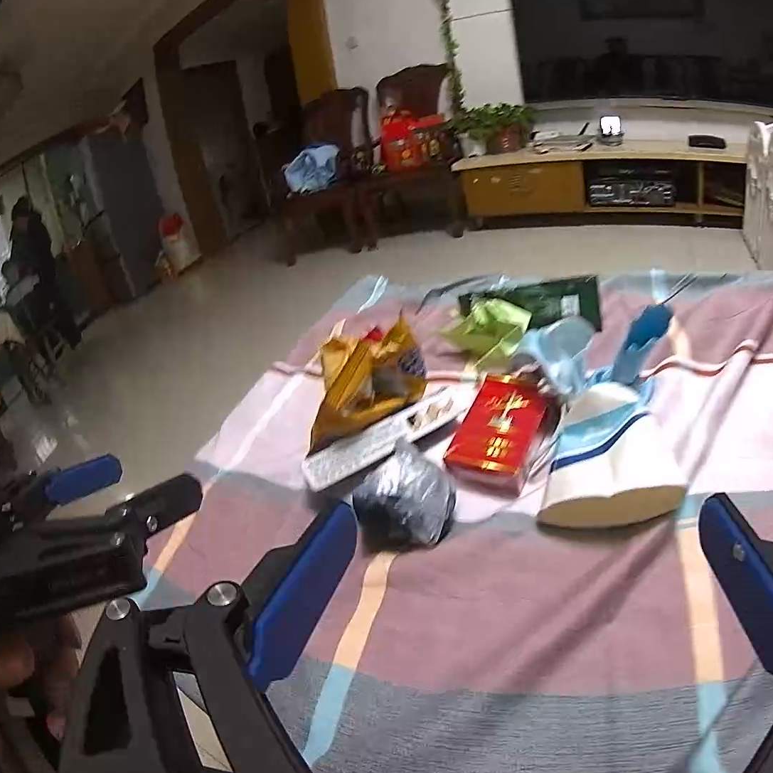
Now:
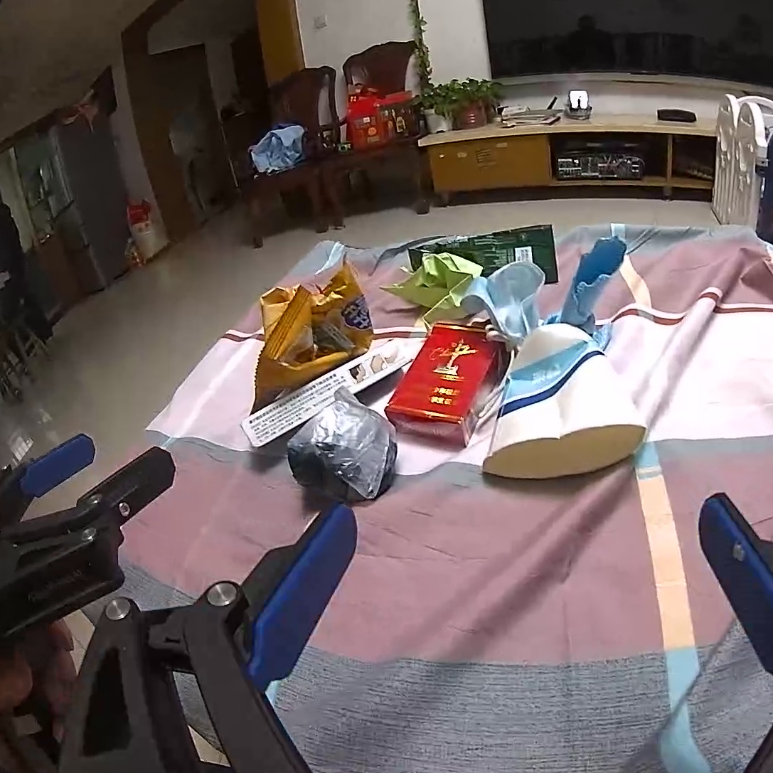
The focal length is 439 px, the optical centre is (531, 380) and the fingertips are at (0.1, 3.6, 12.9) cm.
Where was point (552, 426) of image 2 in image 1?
[604, 485]
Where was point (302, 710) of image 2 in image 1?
[365, 735]
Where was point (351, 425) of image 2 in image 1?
[415, 477]
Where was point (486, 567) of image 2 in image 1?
[538, 609]
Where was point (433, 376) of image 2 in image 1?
[488, 428]
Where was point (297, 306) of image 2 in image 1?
[358, 358]
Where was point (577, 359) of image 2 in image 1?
[626, 420]
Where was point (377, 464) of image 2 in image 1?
[438, 513]
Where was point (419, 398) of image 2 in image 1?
[475, 449]
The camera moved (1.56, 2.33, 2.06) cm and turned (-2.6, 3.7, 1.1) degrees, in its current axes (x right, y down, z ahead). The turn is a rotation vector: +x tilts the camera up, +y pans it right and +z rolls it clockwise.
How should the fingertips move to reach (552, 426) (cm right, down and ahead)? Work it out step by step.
In image 1: (604, 485)
Lens distortion: small
Without the rotation = (604, 485) rotated by (2.6, -3.7, -1.1) degrees = (576, 462)
Parallax in y = 462 - 426 = 36 px
Pixels from centre = 462 - 380 = 82 px
Depth = (focal length * move down - pixels from centre * move ahead) / parallax = (439 * 2.33 - 82 * 2.06) / 36 = (1022.87 - 168.92) / 36 = 853.95 / 36 = 23.7 cm
Right of the camera = (x - centre x) * depth / focal length = (552 - 531) * 23.7 / 439 = 1.1 cm
Down from the camera = (y - centre y) * depth / focal length = (426 - 380) * 23.7 / 439 = 2.5 cm
From the fingertips = (right, down, depth) - fingertips = (1.1, 2.5, 23.7) - (0.1, 3.6, 12.9) = (1.0, -1.1, 10.8) cm
Is that point where the fingertips would close? no
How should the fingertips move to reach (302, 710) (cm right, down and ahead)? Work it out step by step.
In image 1: (365, 735)
Lens distortion: too large to triangulate
Estimated depth ~ 14.2 cm
Right of the camera ~ -10.9 cm
Down from the camera ~ 15.7 cm
From the fingertips = (right, down, depth) - fingertips = (-10.9, 15.7, 14.2) - (0.1, 3.6, 12.9) = (-11.0, 12.1, 1.3) cm
Is that point where the fingertips would close? no
